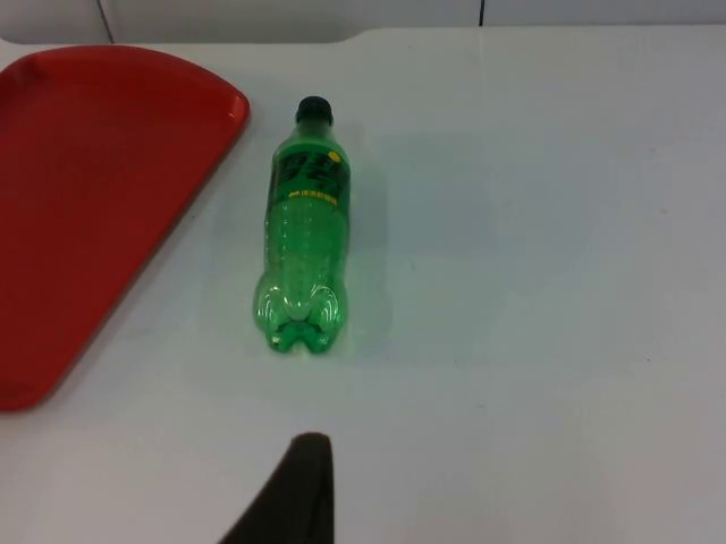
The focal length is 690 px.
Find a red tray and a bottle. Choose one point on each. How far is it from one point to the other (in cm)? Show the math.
Red tray: pixel (115, 130), depth ≈ 62.8 cm
Bottle: pixel (301, 300), depth ≈ 44.1 cm
Offset in the image plane ≈ 23.8 cm
Depth offset = 62.8 - 44.1 = 18.7 cm
Straight-line distance = sqrt(offset in the image plane^2 + depth offset^2) = sqrt(23.8^2 + 18.7^2) = 30.3 cm
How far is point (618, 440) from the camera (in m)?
0.422
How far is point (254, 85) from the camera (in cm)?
67.0
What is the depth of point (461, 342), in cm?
47.1
